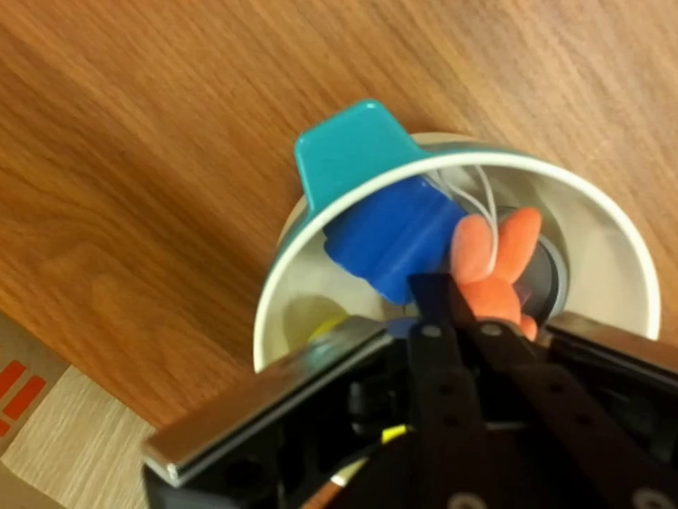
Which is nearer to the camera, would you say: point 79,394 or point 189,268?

Going with point 189,268.

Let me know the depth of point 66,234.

The camera is 0.205 metres from point 66,234.

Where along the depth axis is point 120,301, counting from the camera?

Roughly 0.217 metres.

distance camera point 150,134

0.193 metres or so.

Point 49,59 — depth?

Close to 0.183 metres.

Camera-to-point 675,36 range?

The depth is 0.189 metres.

